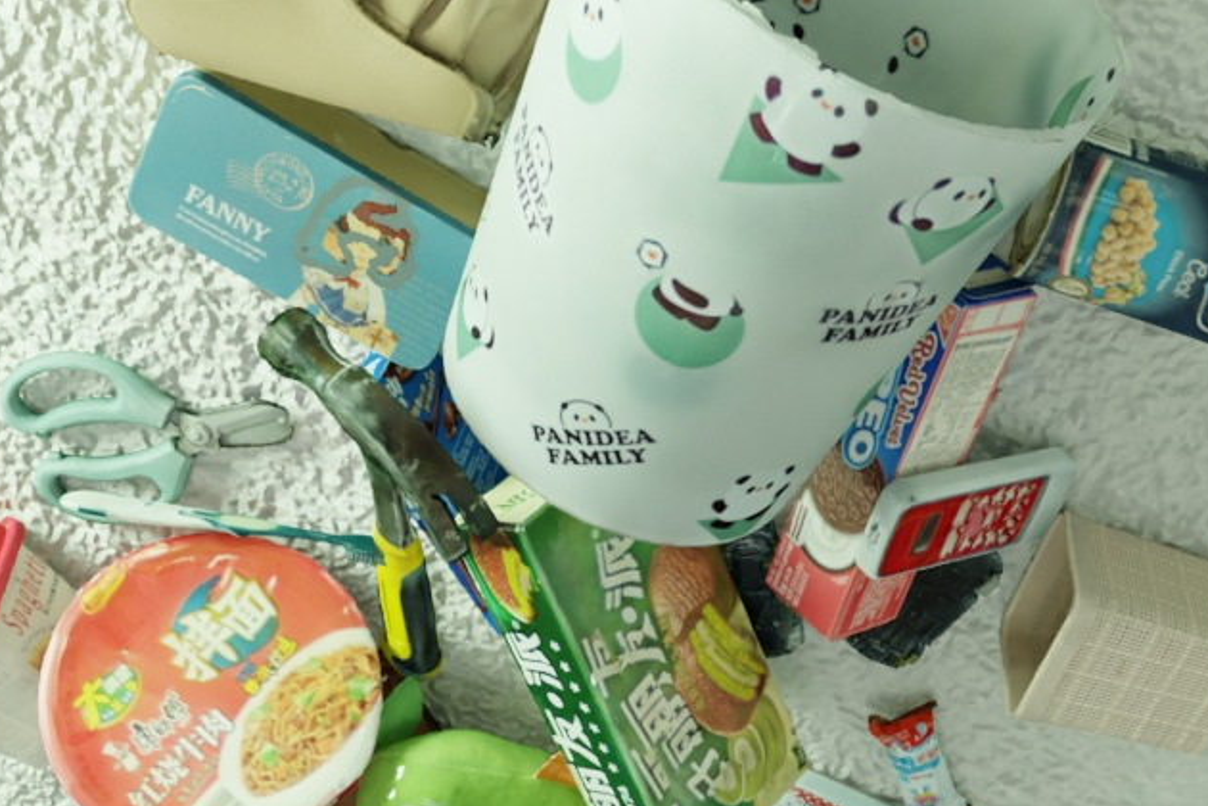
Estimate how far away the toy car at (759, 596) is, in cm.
98.6
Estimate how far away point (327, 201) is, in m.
0.836
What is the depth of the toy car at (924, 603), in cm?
97.4
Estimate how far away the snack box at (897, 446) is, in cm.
88.9
